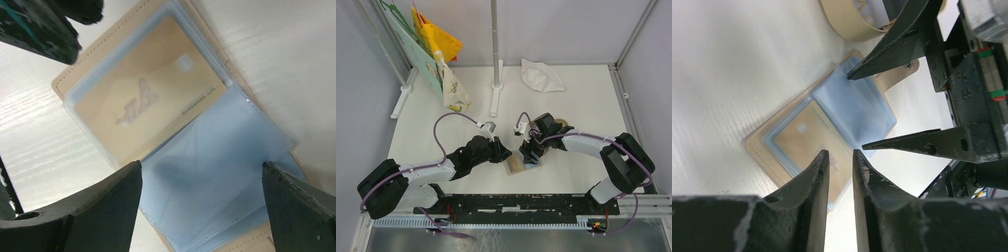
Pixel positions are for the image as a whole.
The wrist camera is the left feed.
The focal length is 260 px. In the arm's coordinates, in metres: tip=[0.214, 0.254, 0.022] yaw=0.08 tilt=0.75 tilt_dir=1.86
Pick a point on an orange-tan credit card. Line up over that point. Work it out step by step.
Orange-tan credit card: pixel (148, 99)
Where the gripper would land: (203, 163)
Offset right in the picture ≈ -0.034 m
Offset up in the picture ≈ 0.038 m
Picture right, in the arm's axes = (cos(yaw), sin(yaw)) = (cos(0.08), sin(0.08)) = (0.997, 0.080)
Picture up, in the arm's axes = (-sin(yaw), cos(yaw)) = (-0.080, 0.997)
Move = offset right × picture right + offset up × picture up = -0.034 × (0.997, 0.080) + 0.038 × (-0.080, 0.997) = (-0.037, 0.035) m
Target = tip + move = (0.214, 0.254) + (-0.037, 0.035) = (0.177, 0.289) m
Length of the move = √((-0.037)² + 0.035²) = 0.051 m
Lined up already (within 0.02 m)? 0.051 ≥ 0.02, so no
